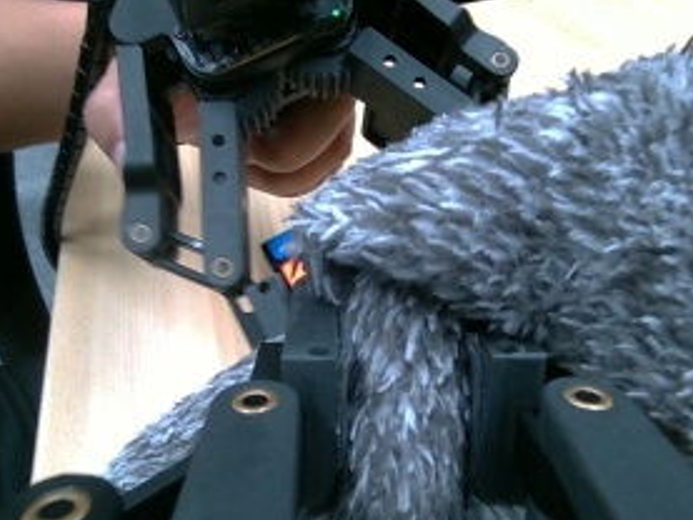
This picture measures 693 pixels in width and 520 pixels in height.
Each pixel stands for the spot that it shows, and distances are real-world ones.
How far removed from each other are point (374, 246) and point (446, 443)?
29 mm

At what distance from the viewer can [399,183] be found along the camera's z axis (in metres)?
0.076

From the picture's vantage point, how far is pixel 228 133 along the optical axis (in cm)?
13.8

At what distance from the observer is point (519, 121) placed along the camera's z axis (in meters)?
0.076

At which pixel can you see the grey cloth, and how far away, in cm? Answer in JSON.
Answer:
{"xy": [589, 246], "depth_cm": 7.4}

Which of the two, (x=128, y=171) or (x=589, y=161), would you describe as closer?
(x=589, y=161)

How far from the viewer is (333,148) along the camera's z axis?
20.0cm

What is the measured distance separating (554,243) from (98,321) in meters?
0.256

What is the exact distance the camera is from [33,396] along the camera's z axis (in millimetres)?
325

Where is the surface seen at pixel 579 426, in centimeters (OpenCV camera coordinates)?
(2.7, 1.9, 6.2)

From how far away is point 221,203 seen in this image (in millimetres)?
135

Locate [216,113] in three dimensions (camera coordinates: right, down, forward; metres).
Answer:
(-0.033, -0.037, 0.139)

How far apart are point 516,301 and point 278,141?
0.421 ft

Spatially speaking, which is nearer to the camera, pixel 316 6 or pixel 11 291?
pixel 316 6

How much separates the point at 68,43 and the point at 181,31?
150mm

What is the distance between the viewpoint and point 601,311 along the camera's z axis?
0.076 metres

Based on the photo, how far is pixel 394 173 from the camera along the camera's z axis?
77 millimetres

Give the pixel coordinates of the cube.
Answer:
(286, 263)

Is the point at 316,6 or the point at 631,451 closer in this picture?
the point at 631,451
